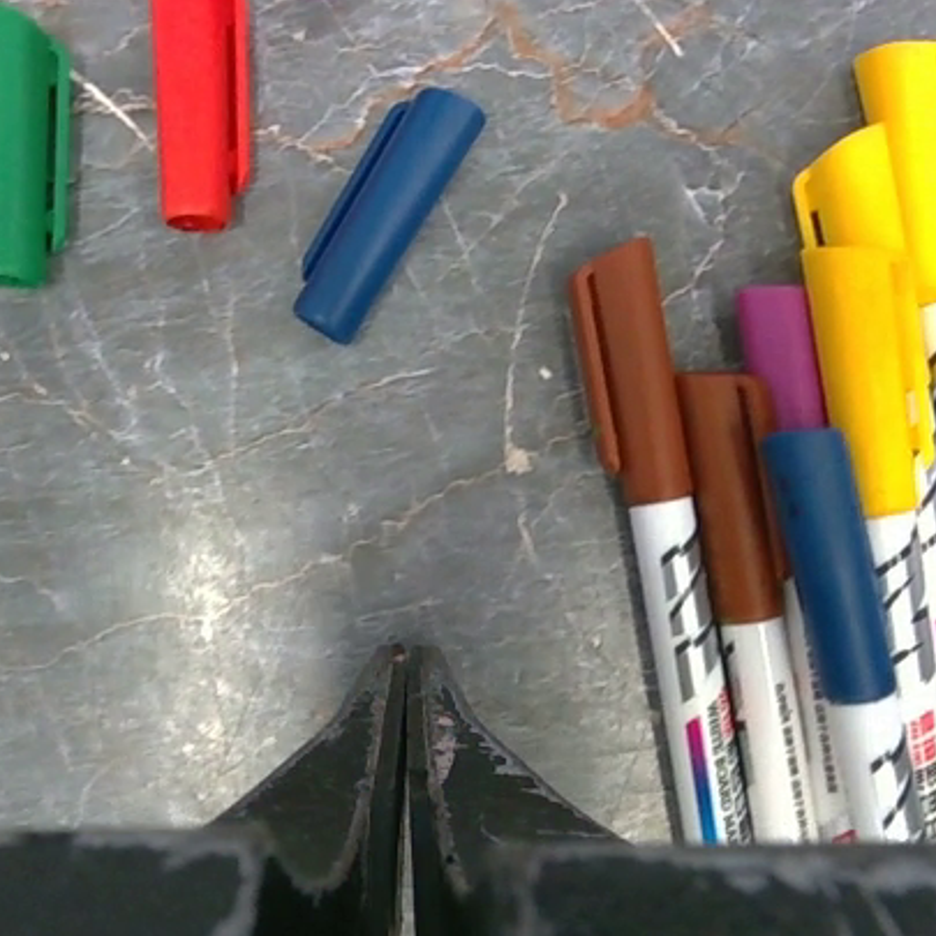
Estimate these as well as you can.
Please, the length of the blue cap at pixel x=424, y=137? Use cm.
=> 4.1
Let me know the depth of the red cap at pixel x=199, y=33. Use cm.
=> 13.7
How far away does the purple cap at pixel x=773, y=315 sit from the point where this was shot? Use cm.
=> 13.8
For this image, determine the depth of the blue cap at pixel x=424, y=137. Use cm.
=> 13.8
